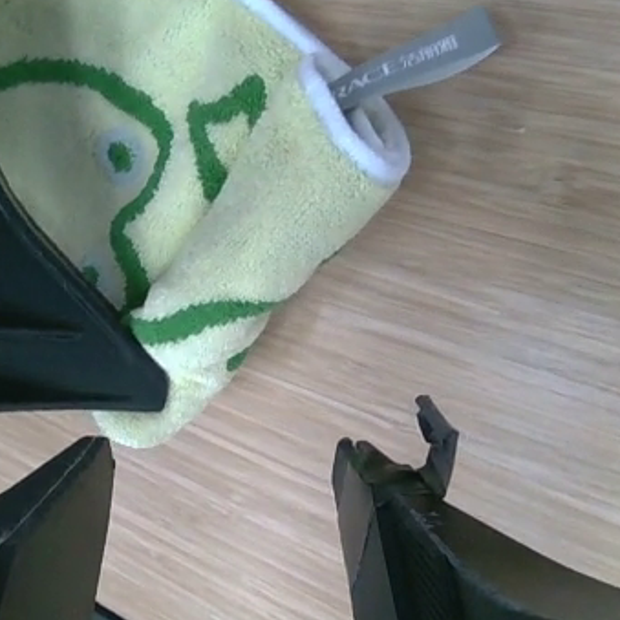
Okay, and how long is the grey tag? Answer in centimetres. Return JSON.
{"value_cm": 4.1}
Please work out how wide the grey tag is. Answer in centimetres. Return JSON.
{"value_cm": 1.1}
I'm trying to tell which is farther from the camera, the grey tag or the towel. Return JSON.
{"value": "towel"}
